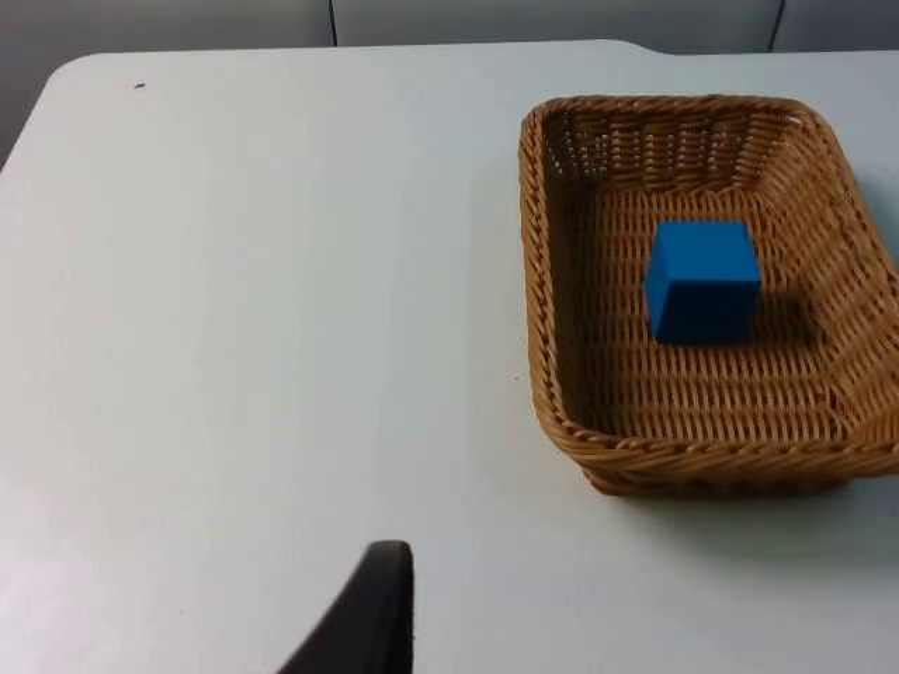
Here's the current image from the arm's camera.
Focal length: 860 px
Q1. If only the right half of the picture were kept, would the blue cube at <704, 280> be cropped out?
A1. no

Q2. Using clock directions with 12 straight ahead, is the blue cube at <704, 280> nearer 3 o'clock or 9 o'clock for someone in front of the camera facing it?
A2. 9 o'clock

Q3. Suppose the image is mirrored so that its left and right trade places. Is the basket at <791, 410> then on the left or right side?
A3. left

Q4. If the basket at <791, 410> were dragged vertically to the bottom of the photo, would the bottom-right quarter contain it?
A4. yes

